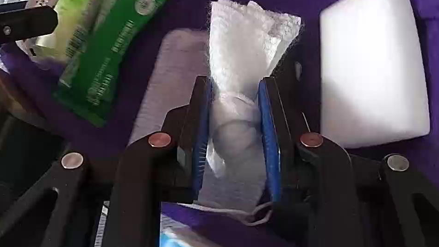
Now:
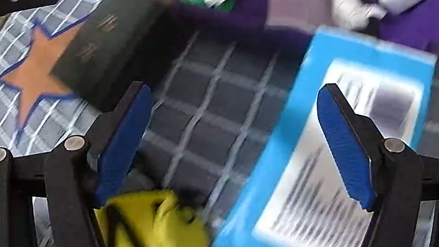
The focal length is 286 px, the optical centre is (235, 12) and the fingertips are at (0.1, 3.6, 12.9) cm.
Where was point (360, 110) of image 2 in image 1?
out of view
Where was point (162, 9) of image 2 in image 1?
[12, 120]
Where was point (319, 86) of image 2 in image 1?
out of view
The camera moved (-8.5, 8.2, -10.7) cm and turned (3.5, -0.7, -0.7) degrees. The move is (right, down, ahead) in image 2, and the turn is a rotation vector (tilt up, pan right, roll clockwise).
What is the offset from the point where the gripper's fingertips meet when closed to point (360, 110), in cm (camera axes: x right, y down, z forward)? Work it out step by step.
Same point in image 1: out of view, so can't triangulate
Depth by eye ≈ 14.6 cm
Right of the camera ≈ 7.2 cm
Down from the camera ≈ 5.6 cm
Offset = (right, down, depth) − fingertips = (7.2, 5.6, 14.6) − (0.1, 3.6, 12.9) = (7.1, 2.0, 1.7) cm
Would the fingertips close on that exact spot? no
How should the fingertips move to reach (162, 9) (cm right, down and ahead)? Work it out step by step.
Same point in image 1: (12, 120)
Lens distortion: too large to triangulate
Depth by eye ≈ 24.1 cm
Right of the camera ≈ -6.3 cm
Down from the camera ≈ -0.3 cm
Offset = (right, down, depth) − fingertips = (-6.3, -0.3, 24.1) − (0.1, 3.6, 12.9) = (-6.4, -3.9, 11.2) cm
Would the fingertips close on that exact spot? no
